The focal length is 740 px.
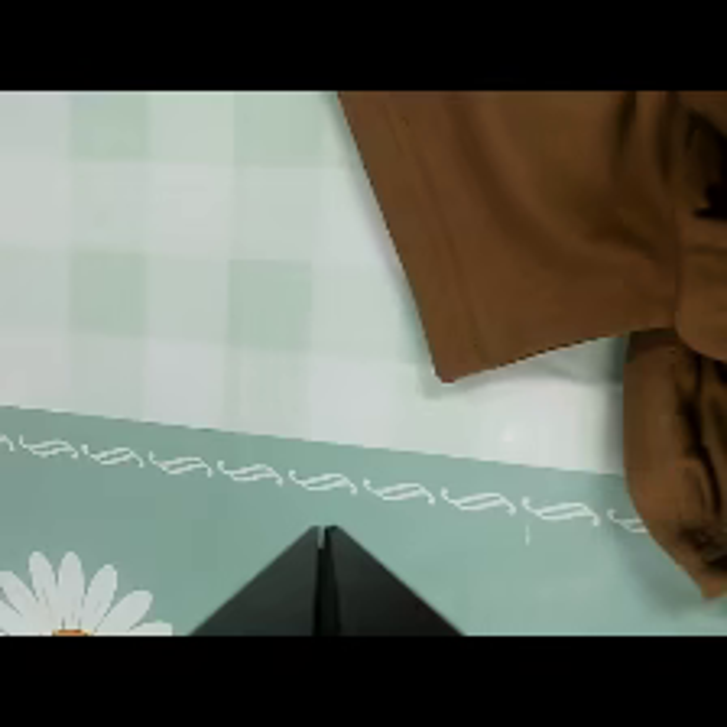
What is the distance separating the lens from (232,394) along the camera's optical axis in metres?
0.366

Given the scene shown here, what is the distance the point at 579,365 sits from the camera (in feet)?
1.073

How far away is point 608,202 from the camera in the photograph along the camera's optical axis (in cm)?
30.2

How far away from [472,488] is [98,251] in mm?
213

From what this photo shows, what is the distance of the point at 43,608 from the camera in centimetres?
41.9

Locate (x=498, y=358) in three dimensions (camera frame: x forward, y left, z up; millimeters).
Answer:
(323, -79, 20)

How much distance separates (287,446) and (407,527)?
0.070 metres

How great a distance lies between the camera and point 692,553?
30.6 centimetres

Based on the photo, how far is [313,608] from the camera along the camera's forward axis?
15.2 cm

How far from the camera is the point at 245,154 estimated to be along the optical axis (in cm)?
33.9

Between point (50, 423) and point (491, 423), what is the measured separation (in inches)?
8.93

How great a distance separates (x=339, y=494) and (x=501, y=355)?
0.340 feet

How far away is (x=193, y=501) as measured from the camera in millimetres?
383

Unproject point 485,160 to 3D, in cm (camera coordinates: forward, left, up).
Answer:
(31.1, -7.1, 10.2)

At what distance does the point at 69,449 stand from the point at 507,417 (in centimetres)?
22.5

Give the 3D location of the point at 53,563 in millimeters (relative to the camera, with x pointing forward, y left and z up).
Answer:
(412, 145, -88)

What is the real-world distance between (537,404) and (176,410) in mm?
174

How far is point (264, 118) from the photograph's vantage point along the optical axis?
334 millimetres
